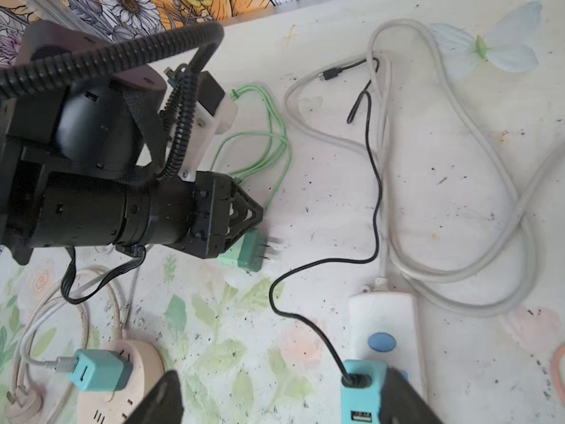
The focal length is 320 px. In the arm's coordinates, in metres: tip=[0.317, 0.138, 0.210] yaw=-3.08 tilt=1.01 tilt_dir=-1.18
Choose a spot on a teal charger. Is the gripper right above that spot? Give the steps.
Teal charger: pixel (360, 400)
Where the gripper would land: (390, 378)
Offset right in the image: about -0.008 m
Offset up in the image: about -0.011 m
Image right, in the arm's axes = (cos(yaw), sin(yaw)) = (cos(-3.08), sin(-3.08)) = (-0.998, -0.062)
Image up, in the arm's axes = (-sin(yaw), cos(yaw)) = (0.062, -0.998)
Move = offset right * image right + offset up * image up = -0.008 * (-0.998, -0.062) + (-0.011) * (0.062, -0.998) = (0.007, 0.011) m
Target = tip + move = (0.317, 0.138) + (0.007, 0.011) = (0.324, 0.149) m
Length of the move = sqrt(0.007^2 + 0.011^2) = 0.013 m
Lined up (within 0.02 m)? 0.013 < 0.02, so yes
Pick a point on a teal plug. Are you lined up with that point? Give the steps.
Teal plug: pixel (100, 373)
Where the gripper would land: (390, 378)
Offset right in the image: about -0.259 m
Offset up in the image: about 0.006 m
Image right, in the arm's axes = (cos(yaw), sin(yaw)) = (cos(-3.08), sin(-3.08)) = (-0.998, -0.062)
Image up, in the arm's axes = (-sin(yaw), cos(yaw)) = (0.062, -0.998)
Move = offset right * image right + offset up * image up = -0.259 * (-0.998, -0.062) + 0.006 * (0.062, -0.998) = (0.259, 0.010) m
Target = tip + move = (0.317, 0.138) + (0.259, 0.010) = (0.576, 0.148) m
Length of the move = sqrt(0.259^2 + 0.010^2) = 0.259 m
Lined up (within 0.02 m)? 0.259 >= 0.02, so no
